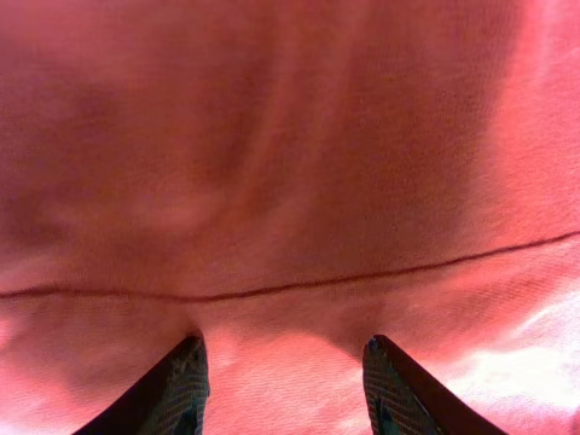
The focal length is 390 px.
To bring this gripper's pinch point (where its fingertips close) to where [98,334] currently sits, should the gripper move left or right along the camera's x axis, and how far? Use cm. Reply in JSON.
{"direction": "left", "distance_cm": 4.5}

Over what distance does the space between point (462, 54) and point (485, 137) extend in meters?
0.019

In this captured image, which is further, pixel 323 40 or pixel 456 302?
pixel 456 302

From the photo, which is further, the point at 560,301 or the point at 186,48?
the point at 560,301

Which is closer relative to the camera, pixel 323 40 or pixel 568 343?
pixel 323 40

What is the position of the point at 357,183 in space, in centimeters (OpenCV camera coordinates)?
(1.5, -0.8, 9.1)

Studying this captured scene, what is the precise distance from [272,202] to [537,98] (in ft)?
0.212

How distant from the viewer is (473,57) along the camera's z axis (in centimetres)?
8.5

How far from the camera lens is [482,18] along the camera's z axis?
0.083 m

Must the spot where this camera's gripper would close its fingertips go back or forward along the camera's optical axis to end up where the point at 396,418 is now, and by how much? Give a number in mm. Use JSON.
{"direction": "back", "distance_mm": 21}

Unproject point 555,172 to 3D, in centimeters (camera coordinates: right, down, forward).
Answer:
(6.4, -1.1, 9.4)

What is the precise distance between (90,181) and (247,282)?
42 mm

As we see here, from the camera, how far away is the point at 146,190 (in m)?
0.087

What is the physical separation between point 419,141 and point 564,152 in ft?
0.118

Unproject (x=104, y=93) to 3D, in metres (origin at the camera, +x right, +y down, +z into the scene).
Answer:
(-0.038, -0.026, 0.080)

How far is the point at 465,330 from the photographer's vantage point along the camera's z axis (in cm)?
10.5

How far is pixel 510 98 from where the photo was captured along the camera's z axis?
88 millimetres

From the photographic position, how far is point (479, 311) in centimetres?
10.4

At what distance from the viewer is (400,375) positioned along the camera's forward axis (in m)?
0.071

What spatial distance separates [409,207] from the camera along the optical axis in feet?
0.306

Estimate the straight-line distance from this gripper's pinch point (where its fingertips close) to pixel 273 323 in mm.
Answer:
8

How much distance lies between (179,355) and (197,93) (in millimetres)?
54

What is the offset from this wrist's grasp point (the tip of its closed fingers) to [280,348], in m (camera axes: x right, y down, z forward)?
(0.000, 0.000, 0.006)

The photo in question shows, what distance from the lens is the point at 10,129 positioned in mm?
81
